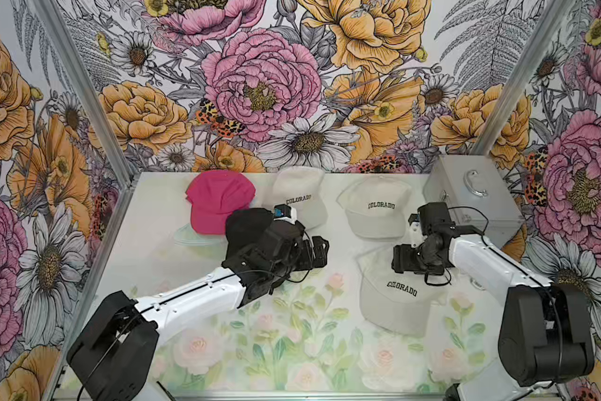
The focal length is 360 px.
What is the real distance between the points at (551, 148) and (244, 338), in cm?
89.7
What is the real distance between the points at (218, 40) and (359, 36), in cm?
36.3
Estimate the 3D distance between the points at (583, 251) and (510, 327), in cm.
48.1
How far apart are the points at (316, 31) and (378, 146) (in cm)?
43.8
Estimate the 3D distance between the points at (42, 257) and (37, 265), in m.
0.024
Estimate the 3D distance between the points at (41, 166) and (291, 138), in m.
0.686
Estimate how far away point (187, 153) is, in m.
1.210
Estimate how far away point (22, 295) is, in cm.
77.7
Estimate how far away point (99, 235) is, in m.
1.113
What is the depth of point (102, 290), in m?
0.981
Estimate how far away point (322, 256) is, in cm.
75.8
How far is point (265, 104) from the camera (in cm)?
106.5
